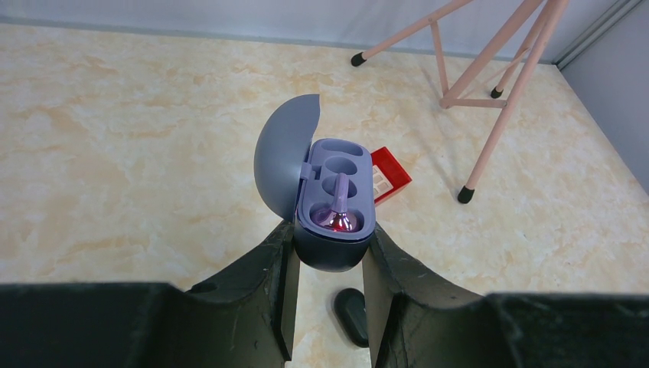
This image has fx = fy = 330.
Tell me the distance between the spot at pixel (186, 217) and the spot at pixel (257, 61). Report lengths in centimeters. Digits only.
Answer:
28.6
Can you estimate how far the spot at pixel (125, 42) is from the spot at pixel (562, 246)? Report lengths in centimeters. Digits only.
Answer:
75.1
Tell me by how much the spot at pixel (568, 142) is farther from the camera than the spot at pixel (186, 217). Report lengths in centimeters. Digits only.
Answer:
29.4
